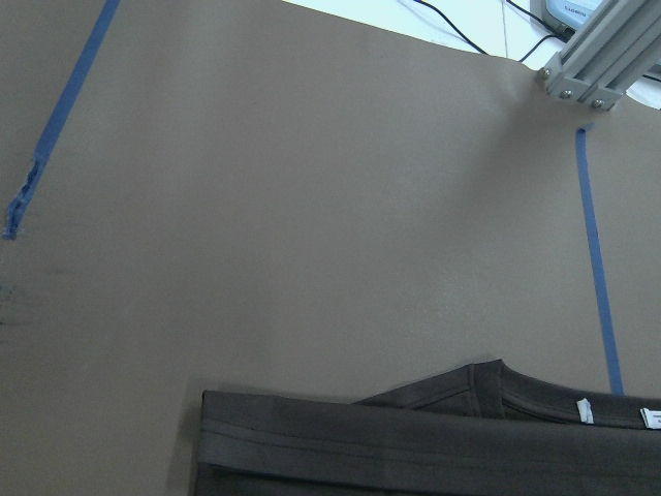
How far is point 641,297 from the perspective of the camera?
365 mm

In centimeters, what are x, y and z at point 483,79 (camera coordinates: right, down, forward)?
(13.5, -15.2, 42.5)

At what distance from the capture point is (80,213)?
0.957ft

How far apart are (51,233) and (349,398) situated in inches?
7.93

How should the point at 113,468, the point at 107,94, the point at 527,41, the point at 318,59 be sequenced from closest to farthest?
the point at 113,468
the point at 107,94
the point at 318,59
the point at 527,41

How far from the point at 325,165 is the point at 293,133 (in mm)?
34

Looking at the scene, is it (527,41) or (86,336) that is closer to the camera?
(86,336)

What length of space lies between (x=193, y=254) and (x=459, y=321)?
0.178 m

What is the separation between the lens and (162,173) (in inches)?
12.41

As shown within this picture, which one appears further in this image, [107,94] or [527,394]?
[107,94]

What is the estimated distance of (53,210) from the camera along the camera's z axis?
0.947 feet

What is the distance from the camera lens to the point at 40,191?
292 millimetres

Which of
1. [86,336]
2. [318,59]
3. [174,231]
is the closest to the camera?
[86,336]

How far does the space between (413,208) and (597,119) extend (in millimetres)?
221

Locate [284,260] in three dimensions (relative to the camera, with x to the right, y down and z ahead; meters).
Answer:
(-0.030, 0.007, 0.310)

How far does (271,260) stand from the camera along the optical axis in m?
0.308

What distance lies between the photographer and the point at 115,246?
0.945 feet

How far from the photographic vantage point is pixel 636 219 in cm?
39.7

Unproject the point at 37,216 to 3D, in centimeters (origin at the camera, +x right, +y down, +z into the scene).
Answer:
(-17.4, -2.0, 28.5)

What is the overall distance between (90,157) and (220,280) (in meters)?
0.117

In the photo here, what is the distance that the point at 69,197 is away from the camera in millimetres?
294

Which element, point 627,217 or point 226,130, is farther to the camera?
point 627,217

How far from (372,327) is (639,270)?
230 mm
